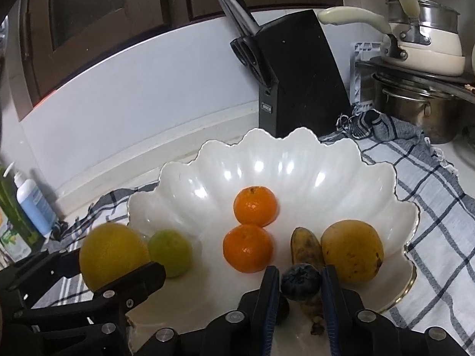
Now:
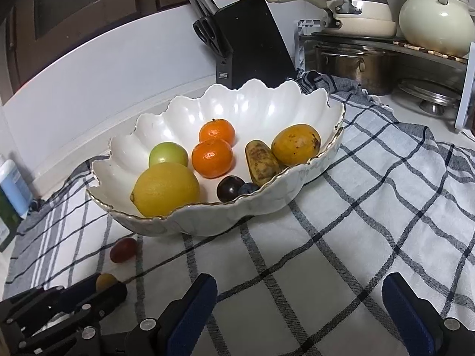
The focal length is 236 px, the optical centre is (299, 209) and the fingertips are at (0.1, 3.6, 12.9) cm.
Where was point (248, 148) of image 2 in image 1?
[294, 243]
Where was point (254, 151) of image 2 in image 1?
[303, 254]
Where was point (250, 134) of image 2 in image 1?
[296, 204]
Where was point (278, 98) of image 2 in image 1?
[332, 163]
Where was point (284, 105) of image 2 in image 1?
[339, 173]
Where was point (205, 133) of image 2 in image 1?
[242, 205]
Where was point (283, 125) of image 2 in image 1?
[335, 200]
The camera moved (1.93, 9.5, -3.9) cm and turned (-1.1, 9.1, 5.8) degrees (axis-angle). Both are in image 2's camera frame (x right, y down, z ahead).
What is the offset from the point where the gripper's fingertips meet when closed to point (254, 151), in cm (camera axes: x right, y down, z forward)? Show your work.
Same point in image 1: (303, 254)
Lens distortion: small
Corrected for the turn = (303, 254) rotated by (1.1, -9.1, -5.8) degrees = (270, 251)
Disparity in y = 251 - 151 = 100 px
Pixels from centre = 251 - 209 = 42 px
Depth = (focal length * move down - pixels from centre * move ahead) / disparity = (236 * 9.5 - 42 * (-3.9)) / 100 = (2242 - (-163.8)) / 100 = 2405.8 / 100 = 24.1 cm
Right of the camera ≈ -4.7 cm
Down from the camera ≈ -6.2 cm
From the fingertips = (right, down, depth) - fingertips = (-4.7, -6.2, 24.1) - (0.1, 3.6, 12.9) = (-4.8, -9.8, 11.2) cm
If I closed now, would that point be between the fingertips? no
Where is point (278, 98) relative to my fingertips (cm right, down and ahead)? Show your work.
Same point in image 1: (332, 163)
Lens distortion: too large to triangulate
Depth ≈ 30.9 cm
Right of the camera ≈ -2.9 cm
Down from the camera ≈ -15.8 cm
From the fingertips = (right, down, depth) - fingertips = (-2.9, -15.8, 30.9) - (0.1, 3.6, 12.9) = (-3.0, -19.4, 18.0) cm
If I closed now, would that point be between the fingertips? no
